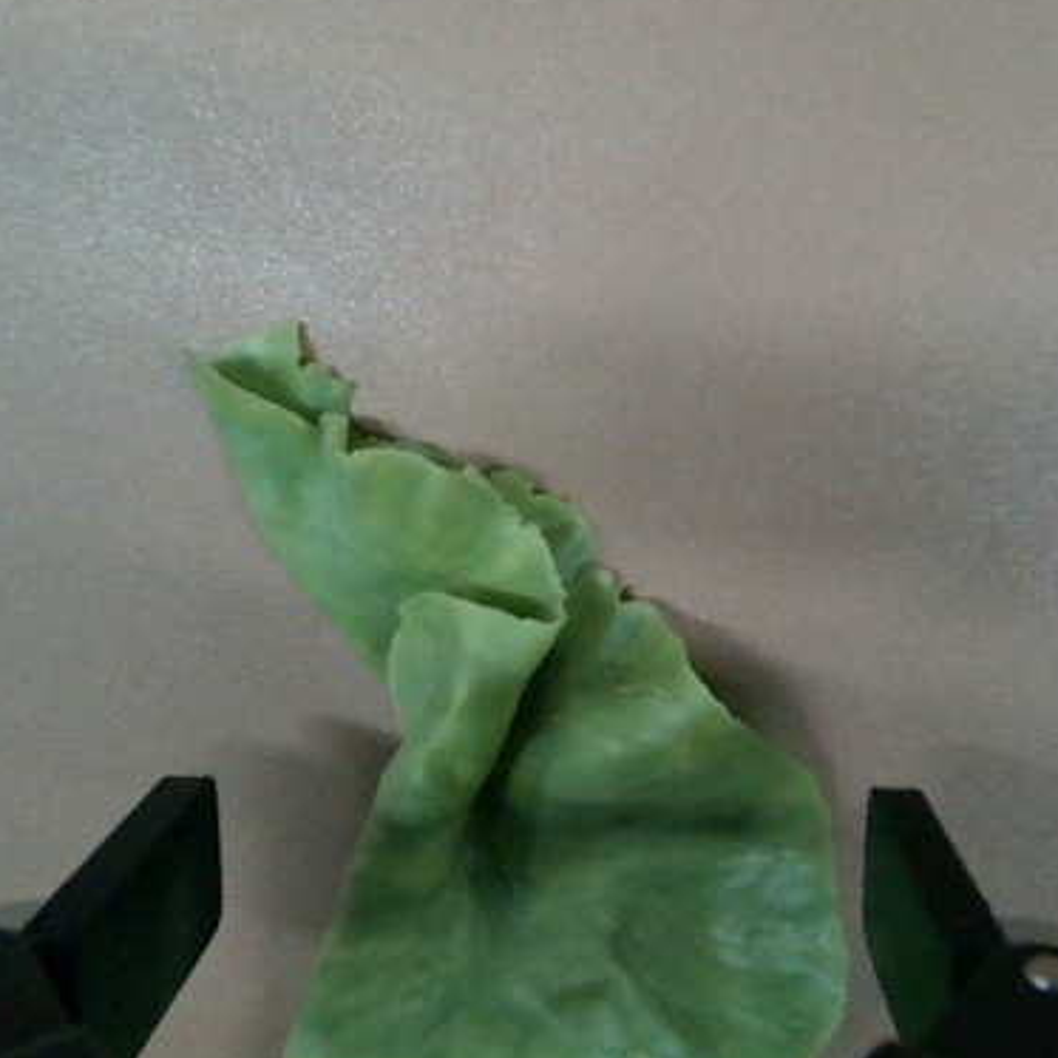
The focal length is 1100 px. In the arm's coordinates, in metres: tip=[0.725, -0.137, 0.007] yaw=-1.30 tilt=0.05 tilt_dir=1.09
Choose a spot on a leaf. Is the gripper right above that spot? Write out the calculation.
Leaf: at (548, 838)
Going straight down, the gripper lands at: (544, 838)
Gap right in the image: about 0.001 m
Gap up in the image: about 0.000 m
Image right, in the arm's axes = (cos(yaw), sin(yaw)) = (cos(-1.30), sin(-1.30)) = (0.267, -0.964)
Image up, in the arm's axes = (-sin(yaw), cos(yaw)) = (0.964, 0.267)
Move = gap right * image right + gap up * image up = 0.001 * (0.267, -0.964) + 0.000 * (0.964, 0.267) = (0.000, -0.001) m
Target = tip + move = (0.725, -0.137) + (0.000, -0.001) = (0.725, -0.138) m
Distance to move = sqrt(0.000^2 + (-0.001)^2) = 0.001 m
Lined up (within 0.02 m)? 0.001 < 0.02, so yes
